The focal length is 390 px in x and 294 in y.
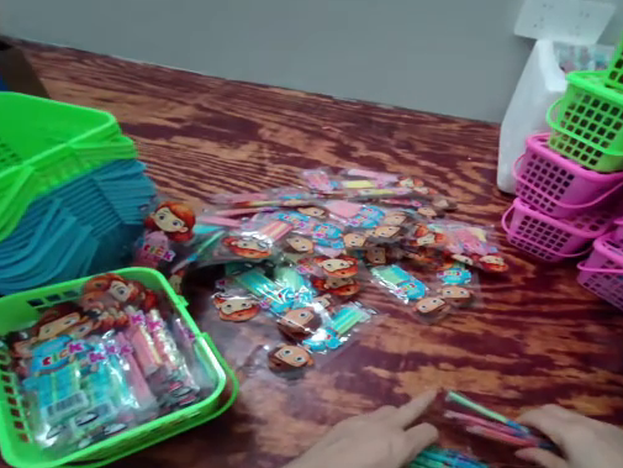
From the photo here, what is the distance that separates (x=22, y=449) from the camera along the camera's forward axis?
276mm

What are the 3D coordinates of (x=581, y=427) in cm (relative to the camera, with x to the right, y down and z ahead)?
(21.4, 20.2, 23.7)

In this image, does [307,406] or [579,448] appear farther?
[307,406]

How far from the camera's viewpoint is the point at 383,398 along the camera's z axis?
36.6 cm

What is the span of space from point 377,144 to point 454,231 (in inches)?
16.06

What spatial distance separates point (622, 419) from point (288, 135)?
89.0cm

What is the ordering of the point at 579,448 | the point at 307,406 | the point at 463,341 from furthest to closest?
the point at 463,341, the point at 307,406, the point at 579,448

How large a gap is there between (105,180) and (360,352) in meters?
0.349

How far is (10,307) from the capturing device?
38.8 cm

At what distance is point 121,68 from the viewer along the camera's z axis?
1.189m

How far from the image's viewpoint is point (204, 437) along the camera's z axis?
34.5cm

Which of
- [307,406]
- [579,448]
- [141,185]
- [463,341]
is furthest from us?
[141,185]

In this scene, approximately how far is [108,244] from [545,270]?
0.588 m

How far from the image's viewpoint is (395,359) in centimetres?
40.7

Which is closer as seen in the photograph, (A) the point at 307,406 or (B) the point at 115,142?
(A) the point at 307,406

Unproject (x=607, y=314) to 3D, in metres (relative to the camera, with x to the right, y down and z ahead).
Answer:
(0.422, 0.146, 0.459)

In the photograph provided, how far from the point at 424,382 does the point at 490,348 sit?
0.350ft

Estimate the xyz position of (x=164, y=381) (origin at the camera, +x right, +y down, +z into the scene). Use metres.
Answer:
(-0.117, 0.160, 0.318)

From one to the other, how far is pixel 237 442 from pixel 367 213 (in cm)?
43.0

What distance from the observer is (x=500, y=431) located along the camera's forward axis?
11.24 inches

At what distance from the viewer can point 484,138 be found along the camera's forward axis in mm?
979

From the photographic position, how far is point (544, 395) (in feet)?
1.163
